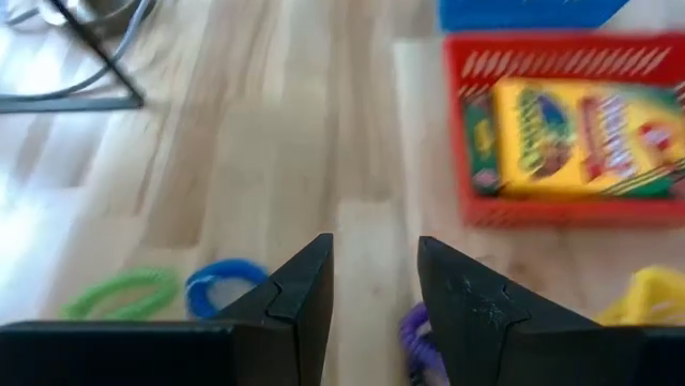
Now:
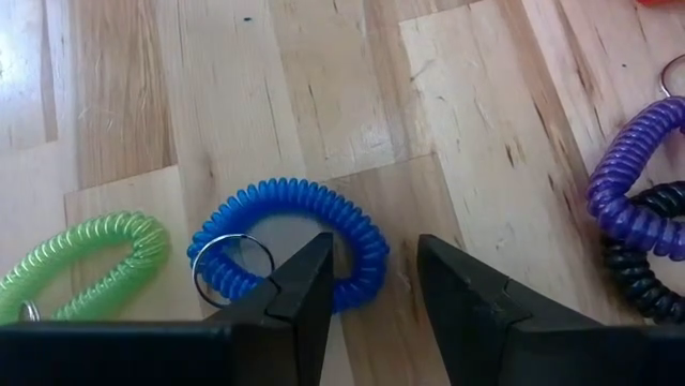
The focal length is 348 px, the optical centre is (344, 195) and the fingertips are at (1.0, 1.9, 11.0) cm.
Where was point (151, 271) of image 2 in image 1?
[163, 304]
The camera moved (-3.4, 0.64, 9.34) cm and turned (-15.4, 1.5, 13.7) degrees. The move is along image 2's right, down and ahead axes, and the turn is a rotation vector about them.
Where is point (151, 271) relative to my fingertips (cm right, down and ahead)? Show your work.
Match in image 1: (163, 304)
Lens distortion: small
Without the rotation = (163, 304) rotated by (15.4, -1.5, -13.7) degrees = (182, 247)
Disparity in x = 182 − 151 = 31 px
Pixels from centre = 182 − 344 = -162 px
Depth = (focal length × move right − pixels from centre × move ahead) ÷ disparity = (348 × (-3.4) − (-162) × 9.34) ÷ 31 = (-1183.2 − (-1513.08)) ÷ 31 = 329.88 ÷ 31 = 10.6 cm
Right of the camera = (x − centre x) × depth ÷ focal length = (151 − 344) × 10.6 ÷ 348 = -5.9 cm
Down from the camera = (y − centre y) × depth ÷ focal length = (271 − 195) × 10.6 ÷ 348 = 2.3 cm
Offset = (right, down, depth) − fingertips = (-5.9, 2.3, 10.6) − (1.0, 1.9, 11.0) = (-6.9, 0.4, -0.4) cm
Between the fingers? no
